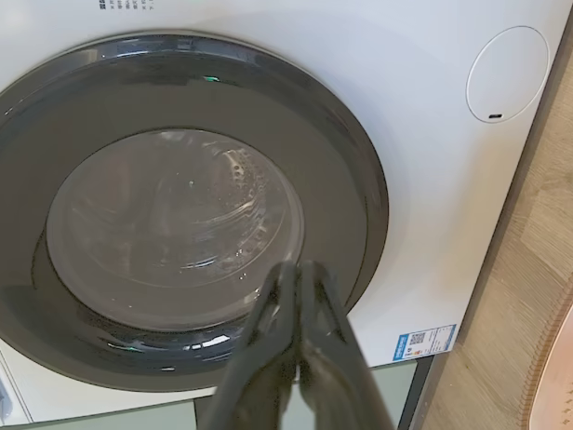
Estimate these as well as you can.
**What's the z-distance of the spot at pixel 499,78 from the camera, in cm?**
It's roughly 54.3 centimeters from the lens.

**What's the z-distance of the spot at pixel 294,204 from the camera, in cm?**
It's roughly 57.0 centimeters from the lens.

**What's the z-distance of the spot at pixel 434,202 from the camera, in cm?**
It's roughly 62.1 centimeters from the lens.

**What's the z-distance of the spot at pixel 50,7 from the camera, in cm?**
It's roughly 40.4 centimeters from the lens.

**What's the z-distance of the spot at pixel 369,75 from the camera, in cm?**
It's roughly 50.3 centimeters from the lens.

